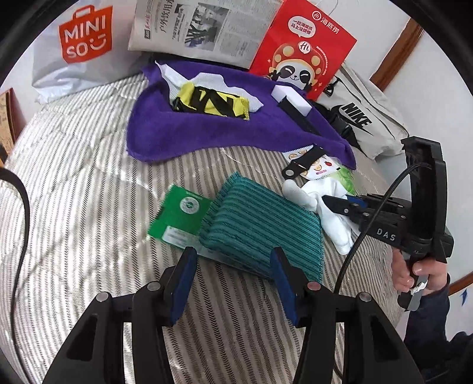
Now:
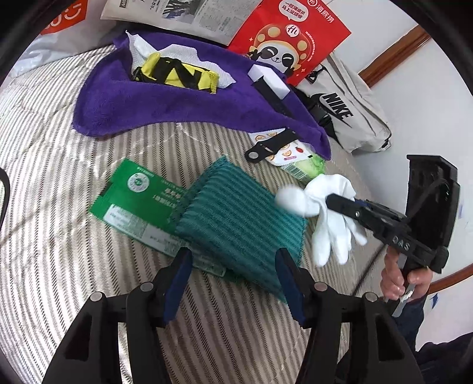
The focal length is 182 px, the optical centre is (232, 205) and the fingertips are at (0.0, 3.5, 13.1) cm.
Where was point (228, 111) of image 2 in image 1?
[263, 134]
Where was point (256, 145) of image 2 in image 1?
[290, 163]
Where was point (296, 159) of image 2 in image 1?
[326, 172]
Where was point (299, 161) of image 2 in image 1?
[329, 174]
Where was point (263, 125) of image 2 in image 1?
[294, 144]
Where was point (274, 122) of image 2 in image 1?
[302, 140]
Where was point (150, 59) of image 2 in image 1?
[186, 89]
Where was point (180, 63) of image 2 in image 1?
[216, 93]
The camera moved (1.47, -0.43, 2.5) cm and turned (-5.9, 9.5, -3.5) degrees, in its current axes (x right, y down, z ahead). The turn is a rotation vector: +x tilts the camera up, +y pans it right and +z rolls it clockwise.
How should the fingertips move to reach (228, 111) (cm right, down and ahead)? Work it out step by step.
Match in image 1: (263, 134)
Lens distortion: too large to triangulate
Estimated depth: about 18.3 cm
Right of the camera: about -0.5 cm
Down from the camera: about -10.4 cm
From the fingertips = (right, down, depth) - fingertips = (-0.5, -10.4, 18.3) - (0.0, 3.5, 13.1) = (-0.5, -13.9, 5.2) cm
Between the fingers? no
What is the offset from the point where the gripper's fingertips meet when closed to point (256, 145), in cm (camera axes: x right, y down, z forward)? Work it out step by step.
Match in image 1: (290, 163)
Lens distortion: small
Corrected for the turn = (290, 163) rotated by (5.9, -9.5, 3.5) degrees = (262, 147)
Disparity in x = 262 - 256 = 6 px, too small to triangulate
Estimated depth: about 20.9 cm
Right of the camera: about 2.8 cm
Down from the camera: about -7.2 cm
From the fingertips = (right, down, depth) - fingertips = (2.8, -7.2, 20.9) - (0.0, 3.5, 13.1) = (2.8, -10.7, 7.8) cm
Between the fingers? no
